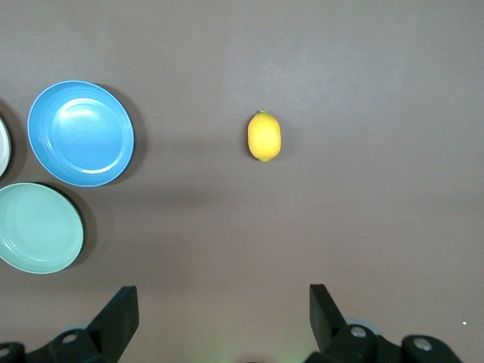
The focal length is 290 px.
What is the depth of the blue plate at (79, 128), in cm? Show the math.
True size ≈ 19.7 cm
Opposite edges: (80, 81), (80, 186)
Size in the image = 186 − 81 = 105 px
Distance = focal length × true size / size in the image = 290 × 19.7 / 105 = 54.4 cm
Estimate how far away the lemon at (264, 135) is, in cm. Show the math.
True size ≈ 8.9 cm
Opposite edges: (264, 111), (264, 161)
Size in the image = 161 − 111 = 50 px
Distance = focal length × true size / size in the image = 290 × 8.9 / 50 = 51.6 cm
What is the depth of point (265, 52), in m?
0.528
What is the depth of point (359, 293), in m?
0.640
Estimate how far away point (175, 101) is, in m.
0.551
